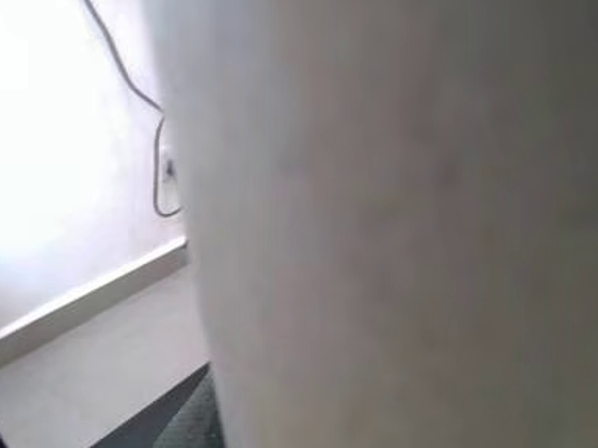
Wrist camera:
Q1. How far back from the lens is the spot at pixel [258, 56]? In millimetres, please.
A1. 48 mm.

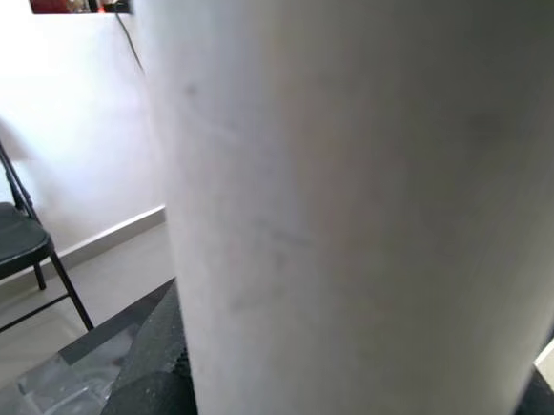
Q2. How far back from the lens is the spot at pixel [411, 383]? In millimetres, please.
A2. 61 mm.

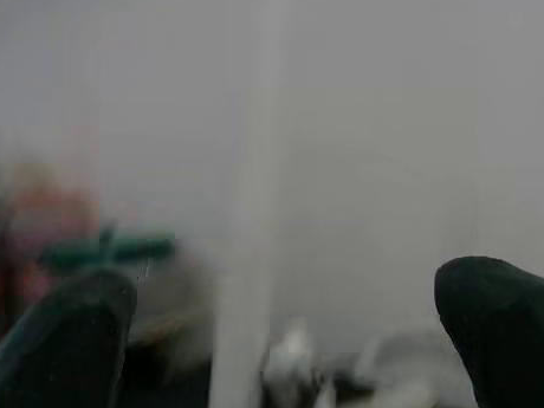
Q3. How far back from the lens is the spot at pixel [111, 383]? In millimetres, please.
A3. 76 mm.

